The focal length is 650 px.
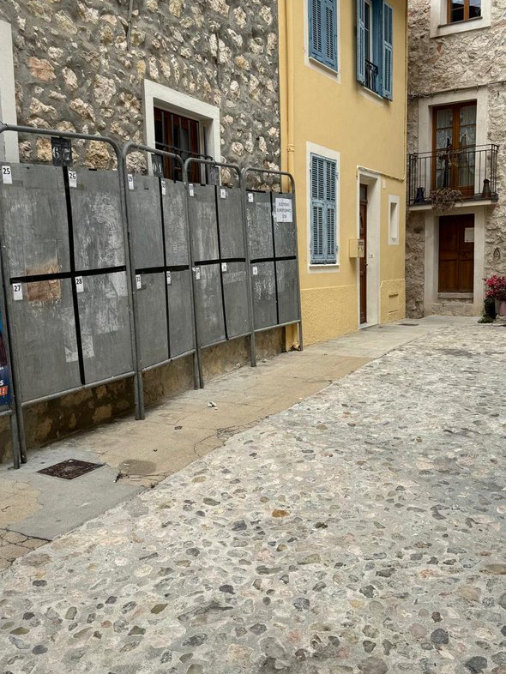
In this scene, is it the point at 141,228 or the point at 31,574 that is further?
the point at 141,228

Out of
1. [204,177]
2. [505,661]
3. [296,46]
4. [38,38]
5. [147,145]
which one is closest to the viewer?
[505,661]

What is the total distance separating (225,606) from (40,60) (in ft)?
12.7

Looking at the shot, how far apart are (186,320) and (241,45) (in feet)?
11.4

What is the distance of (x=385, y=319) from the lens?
12.1m

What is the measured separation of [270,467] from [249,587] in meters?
1.39

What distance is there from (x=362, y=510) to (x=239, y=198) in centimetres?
423

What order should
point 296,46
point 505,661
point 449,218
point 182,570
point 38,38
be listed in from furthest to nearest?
point 449,218, point 296,46, point 38,38, point 182,570, point 505,661

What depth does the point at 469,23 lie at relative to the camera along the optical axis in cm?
1334

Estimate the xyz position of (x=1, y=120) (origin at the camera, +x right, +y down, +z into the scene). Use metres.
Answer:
(-1.60, -1.38, 4.25)

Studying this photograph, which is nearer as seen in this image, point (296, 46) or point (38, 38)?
point (38, 38)

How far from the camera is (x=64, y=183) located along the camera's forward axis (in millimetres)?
4232

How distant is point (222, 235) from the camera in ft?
21.1

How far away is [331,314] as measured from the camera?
31.1 feet

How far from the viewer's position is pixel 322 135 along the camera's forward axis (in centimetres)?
915

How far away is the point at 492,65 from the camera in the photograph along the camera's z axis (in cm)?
1322

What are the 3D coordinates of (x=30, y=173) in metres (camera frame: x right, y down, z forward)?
(-1.34, -0.98, 3.99)

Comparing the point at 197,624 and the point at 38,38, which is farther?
the point at 38,38

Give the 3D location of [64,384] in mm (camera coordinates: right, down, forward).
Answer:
(-1214, 310, 4251)

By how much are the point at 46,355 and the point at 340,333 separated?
20.5 ft

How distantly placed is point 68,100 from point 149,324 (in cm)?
172

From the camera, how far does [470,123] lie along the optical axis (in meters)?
13.8

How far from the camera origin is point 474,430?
4.58 meters
